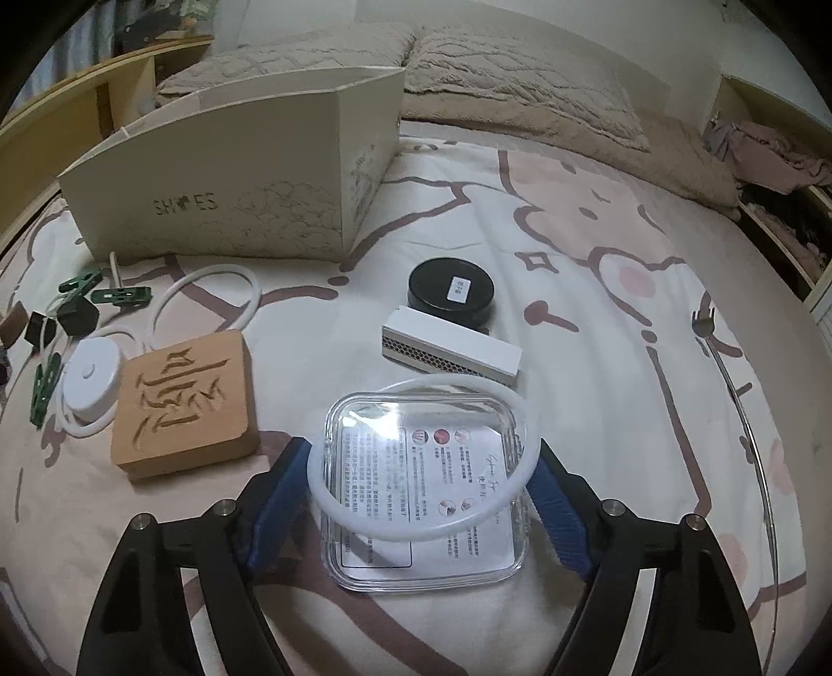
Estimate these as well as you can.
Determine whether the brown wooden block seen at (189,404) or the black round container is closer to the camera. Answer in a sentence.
The brown wooden block is closer to the camera.
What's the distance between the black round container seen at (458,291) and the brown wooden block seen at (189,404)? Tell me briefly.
145 millimeters
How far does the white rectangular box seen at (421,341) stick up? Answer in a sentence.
I'd say 17 millimeters.
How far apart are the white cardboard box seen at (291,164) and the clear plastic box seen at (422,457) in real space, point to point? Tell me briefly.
roughly 164 millimeters
